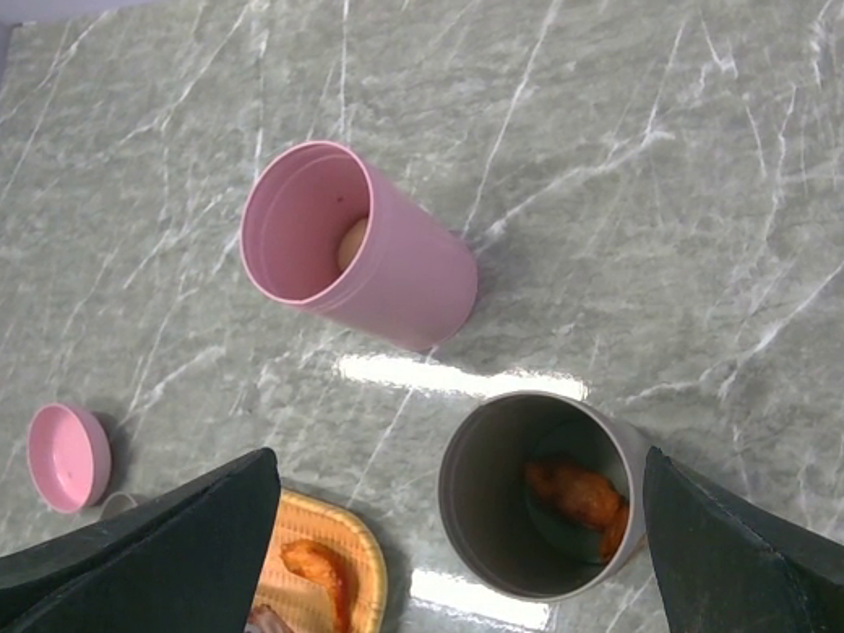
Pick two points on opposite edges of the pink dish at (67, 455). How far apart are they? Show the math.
Actual size ≈ 11.0 cm
Edges: (68, 406), (68, 512)
Apparent size = 512 − 406 = 106 px
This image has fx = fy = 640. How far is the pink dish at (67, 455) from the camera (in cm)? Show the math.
Depth = focal length × actual size ÷ apparent size = 640 × 11.0 ÷ 106 = 66.4 cm
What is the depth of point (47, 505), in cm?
68.3
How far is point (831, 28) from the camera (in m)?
0.441
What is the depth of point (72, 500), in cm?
65.8
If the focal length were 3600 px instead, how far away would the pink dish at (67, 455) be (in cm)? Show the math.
Depth = focal length × actual size ÷ apparent size = 3600 × 11.0 ÷ 106 = 373.6 cm
